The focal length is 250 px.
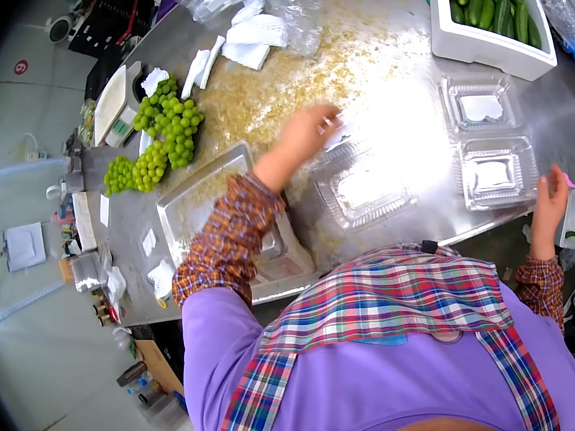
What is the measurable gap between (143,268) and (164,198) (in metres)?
0.436

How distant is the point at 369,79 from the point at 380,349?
0.517 m

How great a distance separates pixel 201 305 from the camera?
0.898ft

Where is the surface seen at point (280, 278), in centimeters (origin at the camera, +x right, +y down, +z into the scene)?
(-2.0, 14.8, 58.5)

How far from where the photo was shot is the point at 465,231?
0.426 m

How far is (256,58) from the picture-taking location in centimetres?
55.1

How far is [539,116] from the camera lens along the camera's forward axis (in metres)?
0.303

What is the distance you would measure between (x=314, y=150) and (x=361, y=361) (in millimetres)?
293

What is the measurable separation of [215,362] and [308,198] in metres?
0.419

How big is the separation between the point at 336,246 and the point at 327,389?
1.302 feet

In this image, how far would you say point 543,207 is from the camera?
0.240 meters

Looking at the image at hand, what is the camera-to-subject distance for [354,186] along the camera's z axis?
0.515 metres

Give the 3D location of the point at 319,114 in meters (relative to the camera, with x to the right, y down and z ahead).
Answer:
(0.044, -0.154, 0.359)

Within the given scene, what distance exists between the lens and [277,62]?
55.3 centimetres

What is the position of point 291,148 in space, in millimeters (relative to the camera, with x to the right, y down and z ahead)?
(3, -96, 354)

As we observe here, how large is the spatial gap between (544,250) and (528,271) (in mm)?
49

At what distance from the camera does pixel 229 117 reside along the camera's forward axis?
0.622m

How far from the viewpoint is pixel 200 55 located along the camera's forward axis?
1.927ft
